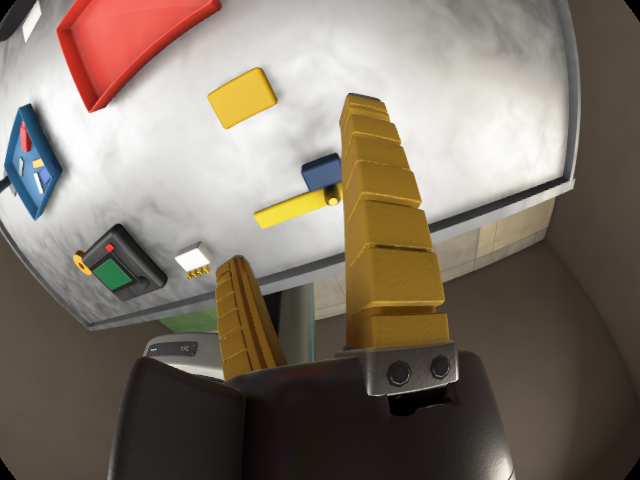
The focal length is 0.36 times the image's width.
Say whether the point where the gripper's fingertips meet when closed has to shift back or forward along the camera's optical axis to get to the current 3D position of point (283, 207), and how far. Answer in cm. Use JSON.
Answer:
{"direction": "forward", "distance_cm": 11.3}

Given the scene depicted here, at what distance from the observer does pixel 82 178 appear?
20.5 cm

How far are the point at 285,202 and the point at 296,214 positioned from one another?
0.019 metres

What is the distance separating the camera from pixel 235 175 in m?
0.235

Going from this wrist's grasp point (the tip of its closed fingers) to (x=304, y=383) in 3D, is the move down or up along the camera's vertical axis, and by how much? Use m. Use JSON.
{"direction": "down", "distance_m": 0.031}

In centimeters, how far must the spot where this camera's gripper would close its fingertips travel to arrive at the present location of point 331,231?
14.7

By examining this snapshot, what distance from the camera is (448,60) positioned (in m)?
0.158

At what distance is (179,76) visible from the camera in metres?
0.160

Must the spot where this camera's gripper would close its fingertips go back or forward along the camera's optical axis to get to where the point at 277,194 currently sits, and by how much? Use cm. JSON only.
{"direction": "forward", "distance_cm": 11.2}

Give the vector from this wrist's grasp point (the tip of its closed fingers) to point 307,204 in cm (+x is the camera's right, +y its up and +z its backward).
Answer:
(-2.0, 3.3, -11.2)

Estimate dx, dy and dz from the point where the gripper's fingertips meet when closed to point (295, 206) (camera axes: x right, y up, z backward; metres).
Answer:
(-0.034, 0.031, -0.113)

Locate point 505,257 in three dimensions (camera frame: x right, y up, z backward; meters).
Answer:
(1.517, -0.143, -1.486)

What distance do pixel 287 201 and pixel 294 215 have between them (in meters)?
0.019

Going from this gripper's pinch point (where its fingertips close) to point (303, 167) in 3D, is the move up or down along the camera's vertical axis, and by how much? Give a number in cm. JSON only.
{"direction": "up", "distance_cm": 6.5}

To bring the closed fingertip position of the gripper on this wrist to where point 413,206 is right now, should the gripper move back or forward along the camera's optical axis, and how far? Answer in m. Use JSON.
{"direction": "back", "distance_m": 0.084}

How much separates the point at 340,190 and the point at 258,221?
10.0 cm

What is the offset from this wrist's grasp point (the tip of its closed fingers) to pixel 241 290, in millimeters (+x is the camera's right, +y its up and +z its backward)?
(-49, -33, 23)

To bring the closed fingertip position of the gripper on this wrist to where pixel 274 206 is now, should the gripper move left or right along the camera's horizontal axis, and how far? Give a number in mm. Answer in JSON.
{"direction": "left", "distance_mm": 57}

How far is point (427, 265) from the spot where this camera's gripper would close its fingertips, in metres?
0.098

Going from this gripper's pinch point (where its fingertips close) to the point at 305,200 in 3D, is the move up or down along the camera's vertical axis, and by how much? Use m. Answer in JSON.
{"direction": "up", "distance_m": 0.037}
